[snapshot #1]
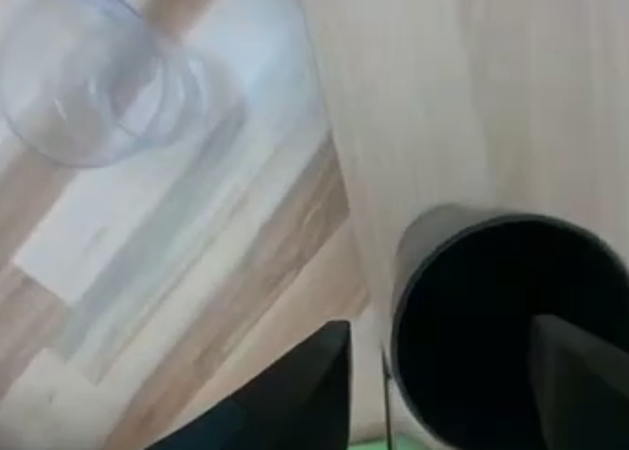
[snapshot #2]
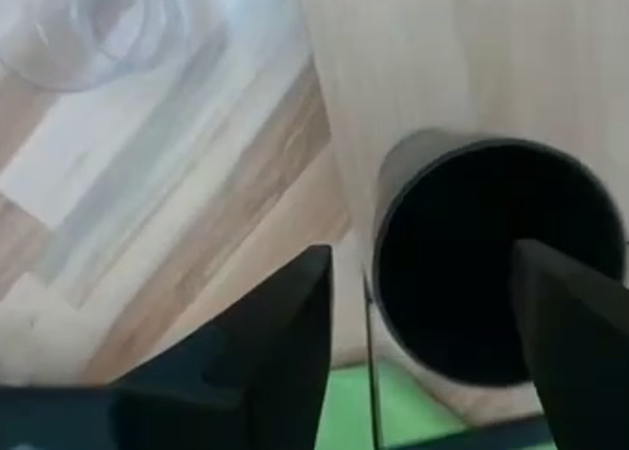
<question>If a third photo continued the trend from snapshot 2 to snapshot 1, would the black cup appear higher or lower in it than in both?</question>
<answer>lower</answer>
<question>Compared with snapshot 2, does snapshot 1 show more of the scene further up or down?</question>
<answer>up</answer>
